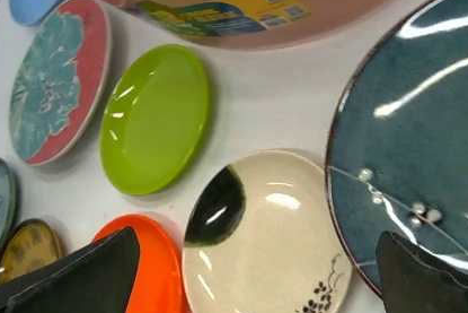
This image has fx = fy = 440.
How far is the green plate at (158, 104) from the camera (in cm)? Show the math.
Real span ≈ 15.1 cm
Opposite edges: (120, 189), (189, 49)
Span in pixels = sqrt((189 - 120)^2 + (189 - 49)^2) = 156 px
Distance = focal length * real span / span in pixels = 440 * 15.1 / 156 = 42.6 cm
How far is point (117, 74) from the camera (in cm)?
50.2
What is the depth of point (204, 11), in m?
0.312
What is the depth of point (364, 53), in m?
0.325
